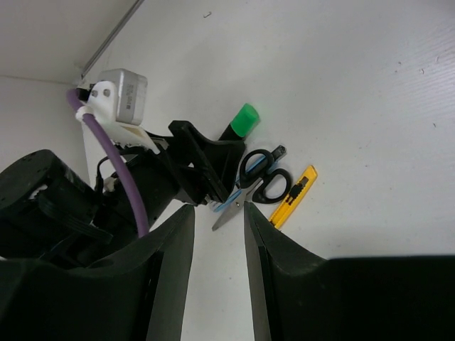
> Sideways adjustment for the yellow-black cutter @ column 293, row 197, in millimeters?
right 75 mm
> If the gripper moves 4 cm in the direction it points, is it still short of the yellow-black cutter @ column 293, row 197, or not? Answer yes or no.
yes
